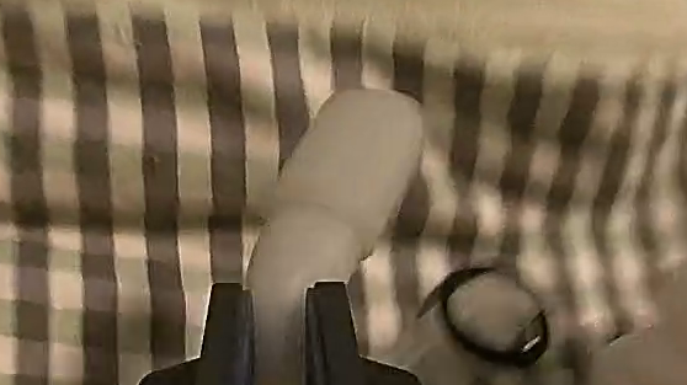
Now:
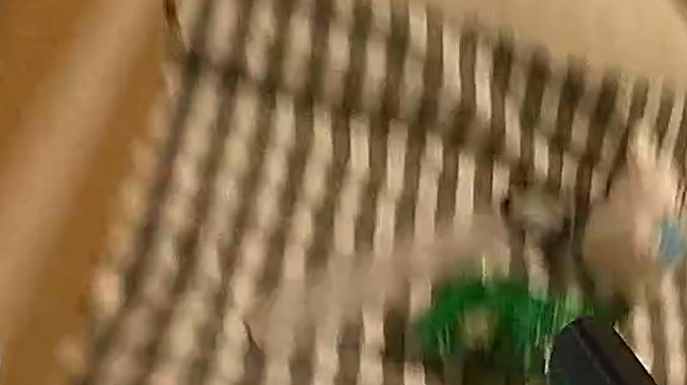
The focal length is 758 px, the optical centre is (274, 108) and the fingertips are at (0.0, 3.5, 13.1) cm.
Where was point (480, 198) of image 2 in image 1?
[405, 308]
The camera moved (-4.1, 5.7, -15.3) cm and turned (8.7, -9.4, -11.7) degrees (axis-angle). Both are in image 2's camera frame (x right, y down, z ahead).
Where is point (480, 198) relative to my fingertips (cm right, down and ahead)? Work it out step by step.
Same point in image 1: (405, 308)
Lens distortion: small
Without the rotation = (405, 308) rotated by (-8.7, 9.4, 11.7) degrees = (488, 486)
Disparity in y = 486 - 198 = 288 px
Pixels from centre = 486 - 108 = 378 px
Depth = (focal length · move down - pixels from centre · move ahead) / disparity = (758 · 5.7 - 378 · (-15.3)) / 288 = (4320.6 - (-5783.4)) / 288 = 10104 / 288 = 35.1 cm
Right of the camera ≈ 9.9 cm
Down from the camera ≈ 4.3 cm
From the fingertips = (right, down, depth) - fingertips = (9.9, 4.3, 35.1) - (0.0, 3.5, 13.1) = (9.9, 0.8, 22.0) cm
If I closed now, would that point be between the fingertips? no
